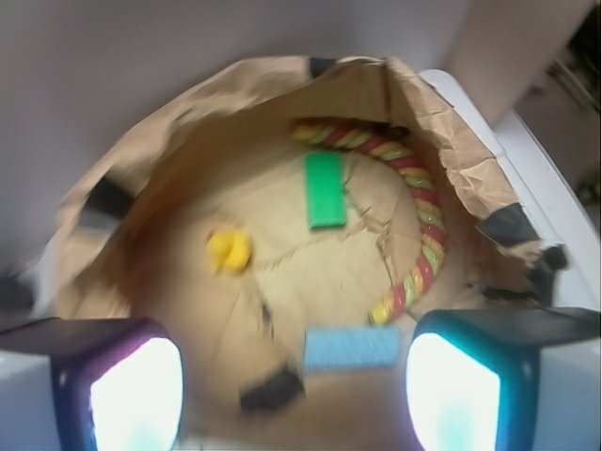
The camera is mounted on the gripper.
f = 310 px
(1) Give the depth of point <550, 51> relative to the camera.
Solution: From the viewpoint of this photo, point <550, 51> is 7.0 inches away.
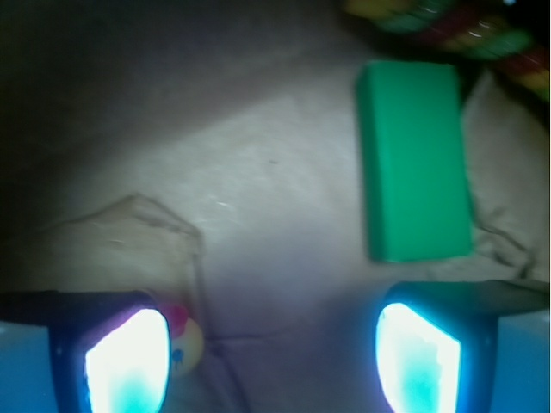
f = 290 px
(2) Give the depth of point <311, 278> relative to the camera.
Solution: From the viewpoint of this photo, point <311, 278> is 3.7 inches away.
